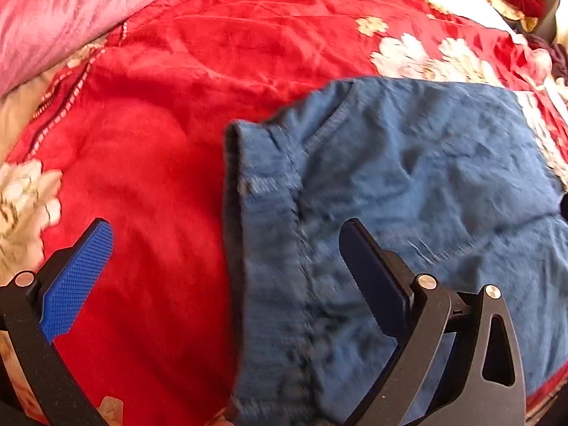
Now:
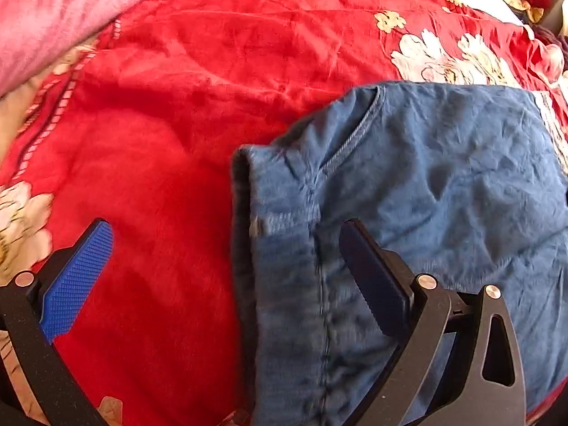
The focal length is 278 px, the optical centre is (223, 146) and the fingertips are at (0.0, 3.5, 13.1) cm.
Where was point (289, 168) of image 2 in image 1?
[272, 138]
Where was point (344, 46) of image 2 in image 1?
[327, 47]
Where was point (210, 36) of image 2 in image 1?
[208, 37]
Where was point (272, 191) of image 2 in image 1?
[257, 157]
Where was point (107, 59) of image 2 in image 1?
[117, 54]
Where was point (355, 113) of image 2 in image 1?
[333, 102]
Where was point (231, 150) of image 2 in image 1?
[223, 129]
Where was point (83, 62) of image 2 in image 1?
[95, 57]
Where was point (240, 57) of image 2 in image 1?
[235, 55]
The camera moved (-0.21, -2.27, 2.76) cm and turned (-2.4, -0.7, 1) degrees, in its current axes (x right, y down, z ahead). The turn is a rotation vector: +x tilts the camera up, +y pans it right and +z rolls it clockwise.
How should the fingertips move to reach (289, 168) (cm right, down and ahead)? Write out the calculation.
Match in image 1: (272, 138)
Lens distortion: small
With the camera's turn undone = (272, 138) rotated by (2.4, 0.7, -1) degrees = (275, 125)
Parallax in y = 125 - 168 = -43 px
Pixels from centre = 125 - 146 = -21 px
Depth = (focal length * move down - pixels from centre * move ahead) / parallax = (278 * (-2.27) - (-21) * 2.76) / (-43) = (-631.06 - (-57.96)) / (-43) = -573.1 / (-43) = 13.3 cm
Right of the camera = (x - centre x) * depth / focal length = (289 - 223) * 13.3 / 278 = 3.2 cm
Down from the camera = (y - centre y) * depth / focal length = (168 - 146) * 13.3 / 278 = 1.1 cm
From the fingertips = (right, down, depth) - fingertips = (3.2, 1.1, 13.3) - (0.0, 3.5, 13.1) = (3.2, -2.4, 0.2) cm
Is that point where the fingertips would close? no
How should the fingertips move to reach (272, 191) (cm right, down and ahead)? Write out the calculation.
Match in image 1: (257, 157)
Lens distortion: small
With the camera's turn undone = (257, 157) rotated by (2.4, 0.7, -1) degrees = (261, 145)
Parallax in y = 145 - 191 = -46 px
Pixels from centre = 145 - 146 = -1 px
Depth = (focal length * move down - pixels from centre * move ahead) / parallax = (278 * (-2.27) - (-1) * 2.76) / (-46) = (-631.06 - (-2.76)) / (-46) = -628.3 / (-46) = 13.7 cm
Right of the camera = (x - centre x) * depth / focal length = (272 - 223) * 13.7 / 278 = 2.4 cm
Down from the camera = (y - centre y) * depth / focal length = (191 - 146) * 13.7 / 278 = 2.2 cm
From the fingertips = (right, down, depth) - fingertips = (2.4, 2.2, 13.7) - (0.0, 3.5, 13.1) = (2.4, -1.3, 0.6) cm
Is that point where the fingertips would close? maybe
